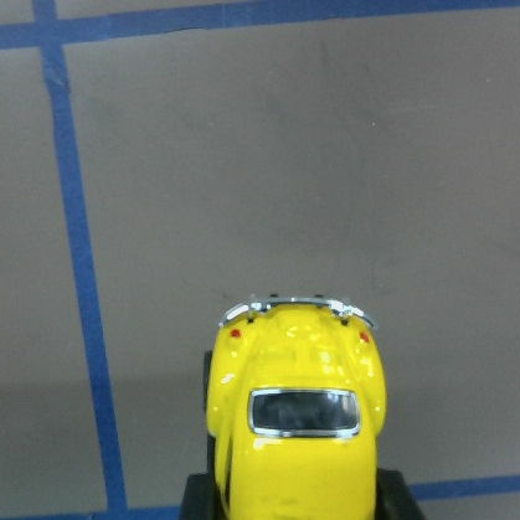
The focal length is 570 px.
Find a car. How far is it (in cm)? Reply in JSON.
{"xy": [295, 384], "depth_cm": 14.3}
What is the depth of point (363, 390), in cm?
14.6
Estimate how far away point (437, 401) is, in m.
0.290
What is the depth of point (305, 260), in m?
0.274
